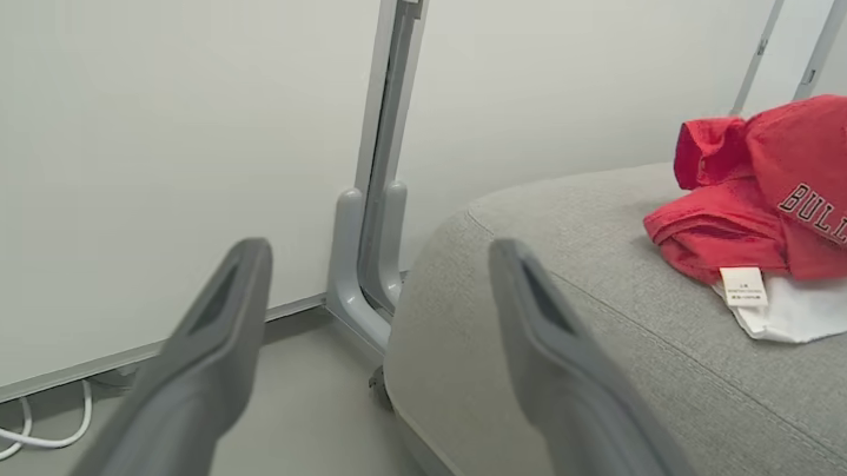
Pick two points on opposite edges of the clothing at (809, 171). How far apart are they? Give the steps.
Actual span ≈ 12.3 cm
Edge pixels: (805, 100), (816, 279)
Span in the image = √((816 − 805)² + (279 − 100)²) = 179 px
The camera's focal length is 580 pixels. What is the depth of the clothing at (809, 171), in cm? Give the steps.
Depth = focal length × actual span ÷ span in the image = 580 × 12.3 ÷ 179 = 39.9 cm
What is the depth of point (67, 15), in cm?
48.0
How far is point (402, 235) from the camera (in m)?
0.88
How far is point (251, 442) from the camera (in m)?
0.67
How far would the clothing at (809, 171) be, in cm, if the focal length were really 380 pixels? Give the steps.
Depth = focal length × actual span ÷ span in the image = 380 × 12.3 ÷ 179 = 26.1 cm
